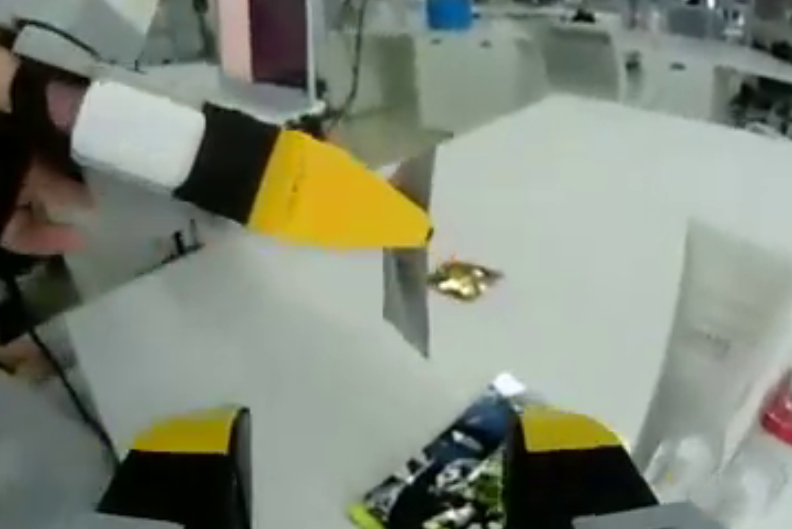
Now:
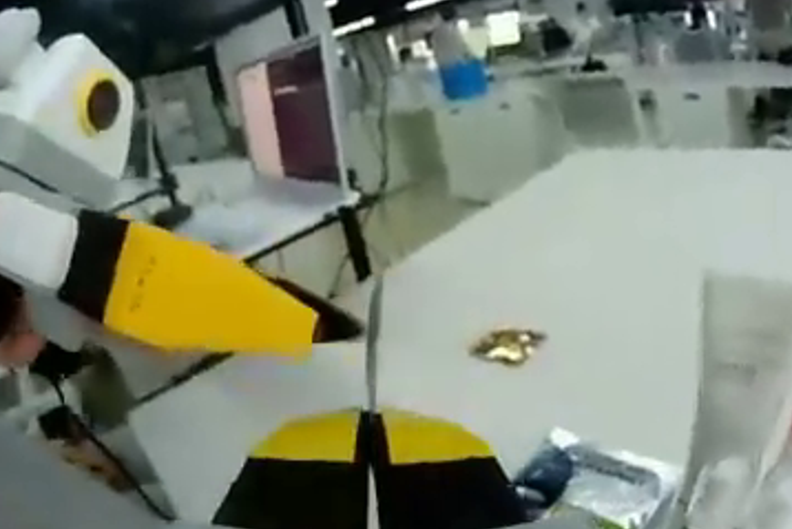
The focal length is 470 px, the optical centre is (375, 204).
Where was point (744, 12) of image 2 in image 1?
out of view
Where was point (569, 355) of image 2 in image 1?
[526, 298]
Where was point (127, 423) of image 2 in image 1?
[62, 318]
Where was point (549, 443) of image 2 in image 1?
[493, 389]
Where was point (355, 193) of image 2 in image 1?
[320, 103]
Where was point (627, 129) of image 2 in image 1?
[608, 87]
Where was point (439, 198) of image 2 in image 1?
[409, 125]
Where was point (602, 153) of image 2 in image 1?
[586, 104]
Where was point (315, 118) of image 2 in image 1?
[290, 22]
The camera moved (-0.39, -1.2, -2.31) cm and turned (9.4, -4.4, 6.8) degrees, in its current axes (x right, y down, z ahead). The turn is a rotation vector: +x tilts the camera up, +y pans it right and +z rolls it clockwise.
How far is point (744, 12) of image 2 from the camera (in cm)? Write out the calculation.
Match in image 1: out of view, so can't triangulate
Estimated depth ≈ 293.1 cm
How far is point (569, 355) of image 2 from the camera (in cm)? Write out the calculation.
Match in image 1: (526, 298)
Lens distortion: too large to triangulate
Estimated depth ≈ 42.4 cm
